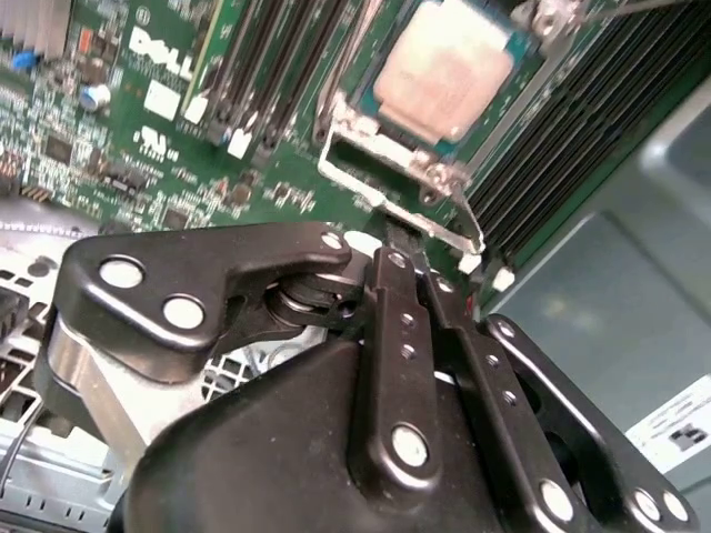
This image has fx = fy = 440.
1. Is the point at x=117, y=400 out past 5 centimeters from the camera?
Yes
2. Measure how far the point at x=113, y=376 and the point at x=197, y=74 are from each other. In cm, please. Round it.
12 centimeters
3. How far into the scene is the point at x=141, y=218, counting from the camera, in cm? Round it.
22 centimeters
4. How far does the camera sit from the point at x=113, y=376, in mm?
68 millimeters
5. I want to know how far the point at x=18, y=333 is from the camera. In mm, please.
221 millimeters
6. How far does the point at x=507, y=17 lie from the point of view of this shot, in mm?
159 millimeters
